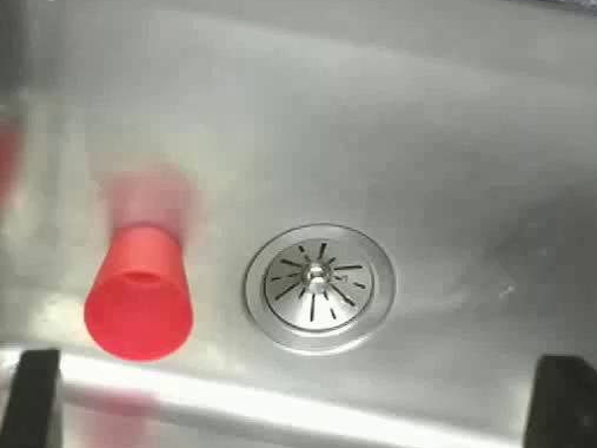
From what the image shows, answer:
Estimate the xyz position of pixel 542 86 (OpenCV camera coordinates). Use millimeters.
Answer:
(156, -89, 616)

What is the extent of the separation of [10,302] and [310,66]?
0.963 feet

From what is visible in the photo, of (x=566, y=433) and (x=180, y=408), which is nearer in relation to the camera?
(x=566, y=433)

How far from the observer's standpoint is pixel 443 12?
0.583 m

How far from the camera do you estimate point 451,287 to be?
695 millimetres

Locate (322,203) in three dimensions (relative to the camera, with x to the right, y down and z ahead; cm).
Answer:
(1.6, -1.5, 65.6)

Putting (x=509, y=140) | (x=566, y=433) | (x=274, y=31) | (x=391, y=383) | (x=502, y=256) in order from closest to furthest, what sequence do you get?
1. (x=566, y=433)
2. (x=274, y=31)
3. (x=509, y=140)
4. (x=502, y=256)
5. (x=391, y=383)

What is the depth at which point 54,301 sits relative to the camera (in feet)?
2.191

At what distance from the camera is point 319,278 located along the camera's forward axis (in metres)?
0.691

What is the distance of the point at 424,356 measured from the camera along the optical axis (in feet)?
2.369

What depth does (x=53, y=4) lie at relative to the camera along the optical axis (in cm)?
56.2

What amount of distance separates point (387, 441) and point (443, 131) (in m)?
0.266

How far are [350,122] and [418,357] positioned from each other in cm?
21.5

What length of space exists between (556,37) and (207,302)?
30.7cm

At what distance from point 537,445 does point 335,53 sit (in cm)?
45.3

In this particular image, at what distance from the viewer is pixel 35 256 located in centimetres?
65.1

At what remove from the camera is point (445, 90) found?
614mm

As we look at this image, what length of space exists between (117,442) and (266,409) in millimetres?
129

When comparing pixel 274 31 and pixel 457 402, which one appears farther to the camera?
pixel 457 402

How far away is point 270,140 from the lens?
62.5 centimetres

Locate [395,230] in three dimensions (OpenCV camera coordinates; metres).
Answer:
(0.070, 0.006, 0.671)

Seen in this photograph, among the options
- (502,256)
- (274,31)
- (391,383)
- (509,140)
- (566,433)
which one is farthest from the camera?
(391,383)
